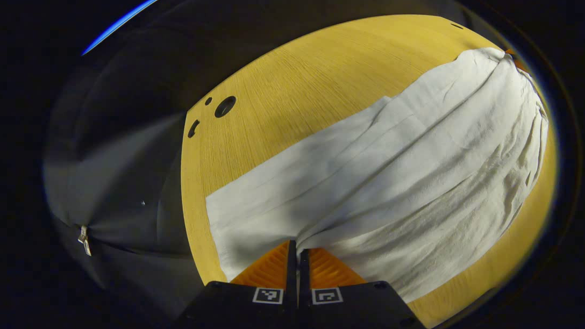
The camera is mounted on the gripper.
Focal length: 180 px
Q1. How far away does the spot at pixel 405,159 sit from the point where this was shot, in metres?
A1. About 0.126 metres.

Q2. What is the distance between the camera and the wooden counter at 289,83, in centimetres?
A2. About 25.0 centimetres.

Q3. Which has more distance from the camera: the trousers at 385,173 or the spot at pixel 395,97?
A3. The spot at pixel 395,97.

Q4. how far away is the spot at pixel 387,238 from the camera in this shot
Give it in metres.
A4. About 0.110 metres.

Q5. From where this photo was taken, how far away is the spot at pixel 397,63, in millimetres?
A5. About 181 millimetres.

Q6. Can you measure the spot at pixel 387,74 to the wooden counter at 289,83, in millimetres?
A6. About 153 millimetres.

